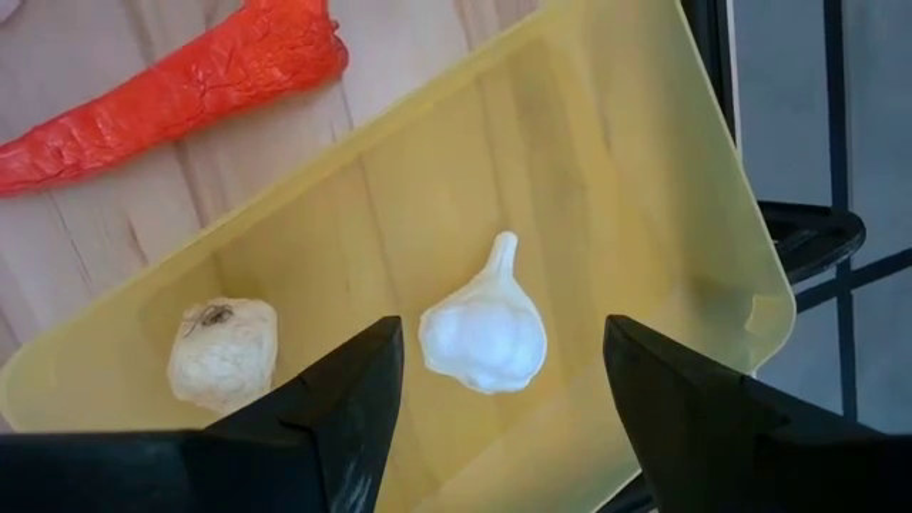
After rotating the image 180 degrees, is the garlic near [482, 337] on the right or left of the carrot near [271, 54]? left
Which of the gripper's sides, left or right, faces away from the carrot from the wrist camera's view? right
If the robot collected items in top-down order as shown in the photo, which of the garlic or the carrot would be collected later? the garlic
